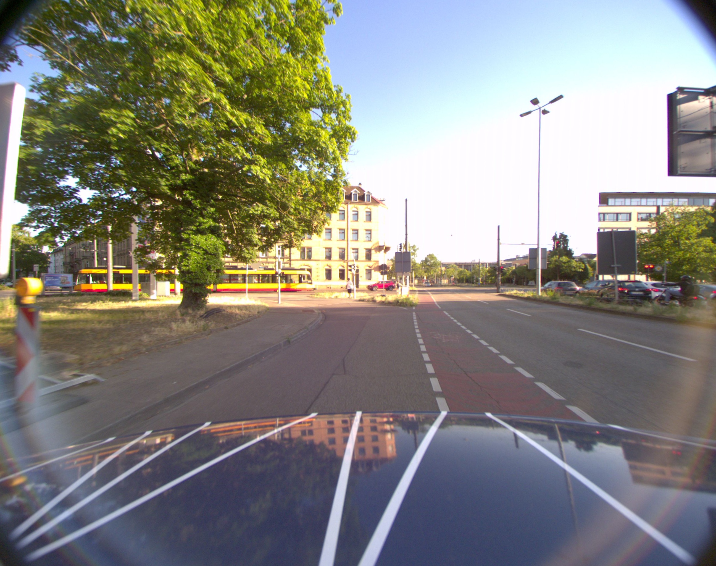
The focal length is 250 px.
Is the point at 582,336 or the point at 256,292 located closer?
the point at 582,336

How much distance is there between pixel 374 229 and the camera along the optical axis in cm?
4469

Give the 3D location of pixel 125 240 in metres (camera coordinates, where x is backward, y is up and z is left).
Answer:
(-12.22, 2.22, 11.37)

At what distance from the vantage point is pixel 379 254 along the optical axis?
44971 mm

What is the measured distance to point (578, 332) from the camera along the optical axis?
25.1ft

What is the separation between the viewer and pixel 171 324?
7.58 m

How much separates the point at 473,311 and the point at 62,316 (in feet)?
57.8

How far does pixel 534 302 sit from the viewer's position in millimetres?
16909

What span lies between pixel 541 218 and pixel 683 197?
77040 millimetres

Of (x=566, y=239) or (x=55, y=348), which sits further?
(x=566, y=239)

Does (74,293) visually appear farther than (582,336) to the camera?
Yes

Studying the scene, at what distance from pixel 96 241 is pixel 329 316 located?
1157 cm

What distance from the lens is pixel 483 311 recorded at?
525 inches

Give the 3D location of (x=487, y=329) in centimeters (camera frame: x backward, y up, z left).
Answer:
(-858, -147, -436)

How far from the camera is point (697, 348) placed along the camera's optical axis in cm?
579

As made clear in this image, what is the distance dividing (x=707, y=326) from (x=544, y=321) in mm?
3862

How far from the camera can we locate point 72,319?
333 inches

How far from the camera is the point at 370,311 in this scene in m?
14.5

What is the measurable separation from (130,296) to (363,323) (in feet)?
65.1

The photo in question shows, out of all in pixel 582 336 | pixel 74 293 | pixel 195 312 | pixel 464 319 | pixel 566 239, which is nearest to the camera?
pixel 582 336

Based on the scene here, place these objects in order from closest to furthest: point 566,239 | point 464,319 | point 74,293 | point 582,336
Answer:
1. point 582,336
2. point 464,319
3. point 74,293
4. point 566,239

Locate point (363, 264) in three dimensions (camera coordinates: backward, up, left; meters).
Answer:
(-45.15, 3.77, -0.75)

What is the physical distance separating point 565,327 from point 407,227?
20616 millimetres
